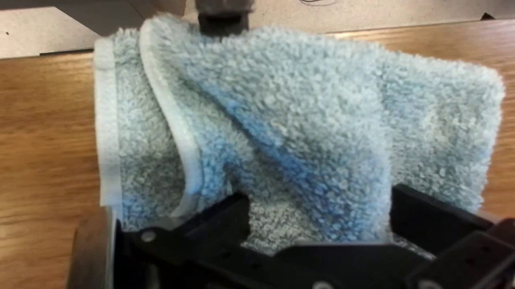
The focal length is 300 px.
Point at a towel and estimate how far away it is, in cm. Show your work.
Pixel: (301, 88)
Edge pixels: (95, 112), (485, 174)
Span in pixels = √((485 − 95)² + (174 − 112)²) = 395 px
Real span ≈ 17.0 cm
Depth = focal length × real span / span in pixels = 300 × 17.0 / 395 = 12.9 cm
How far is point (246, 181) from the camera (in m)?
0.130
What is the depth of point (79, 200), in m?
0.136
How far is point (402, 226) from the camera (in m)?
0.128
